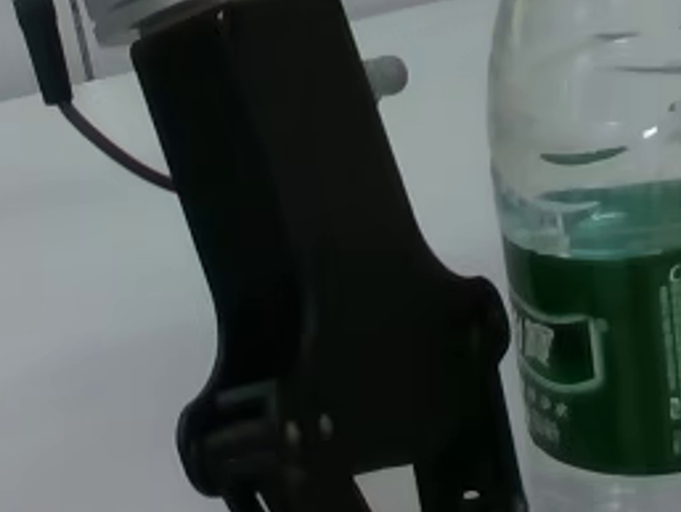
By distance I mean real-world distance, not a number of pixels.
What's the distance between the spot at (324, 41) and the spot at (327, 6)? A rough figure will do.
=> Around 7 millimetres.
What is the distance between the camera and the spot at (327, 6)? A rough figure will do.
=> Around 311 millimetres.
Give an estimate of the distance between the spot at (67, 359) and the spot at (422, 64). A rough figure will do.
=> Around 328 millimetres.
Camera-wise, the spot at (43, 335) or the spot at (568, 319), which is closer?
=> The spot at (568, 319).
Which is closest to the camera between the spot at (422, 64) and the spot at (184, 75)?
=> The spot at (184, 75).
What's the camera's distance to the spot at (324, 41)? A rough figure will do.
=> Around 309 millimetres.
